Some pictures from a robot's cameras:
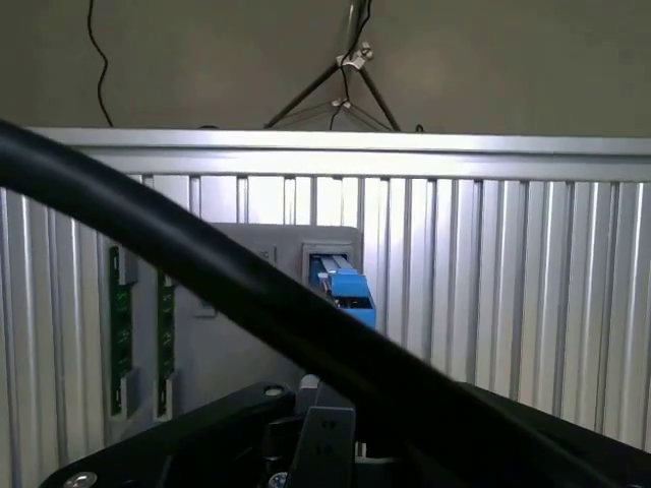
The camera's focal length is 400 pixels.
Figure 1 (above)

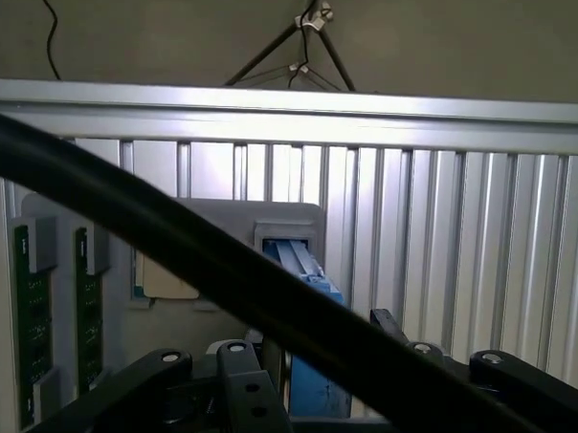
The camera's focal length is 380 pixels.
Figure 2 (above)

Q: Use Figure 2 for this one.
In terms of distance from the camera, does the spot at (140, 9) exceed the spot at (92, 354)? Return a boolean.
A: True
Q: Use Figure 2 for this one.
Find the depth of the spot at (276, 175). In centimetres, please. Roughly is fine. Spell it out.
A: Twenty-seven centimetres.
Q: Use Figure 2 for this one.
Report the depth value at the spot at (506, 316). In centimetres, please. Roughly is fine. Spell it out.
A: Twenty-nine centimetres.
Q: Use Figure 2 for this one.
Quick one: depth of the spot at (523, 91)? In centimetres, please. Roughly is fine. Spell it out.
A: One hundred fourteen centimetres.
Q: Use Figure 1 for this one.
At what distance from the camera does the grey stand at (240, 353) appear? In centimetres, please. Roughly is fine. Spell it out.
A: Thirty-three centimetres.
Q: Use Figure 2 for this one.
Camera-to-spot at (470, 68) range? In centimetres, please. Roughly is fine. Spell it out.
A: One hundred twelve centimetres.
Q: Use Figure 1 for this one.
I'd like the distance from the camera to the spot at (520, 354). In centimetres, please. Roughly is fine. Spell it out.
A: Thirty-five centimetres.
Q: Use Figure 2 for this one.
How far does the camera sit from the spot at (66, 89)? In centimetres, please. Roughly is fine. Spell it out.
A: Twenty-six centimetres.
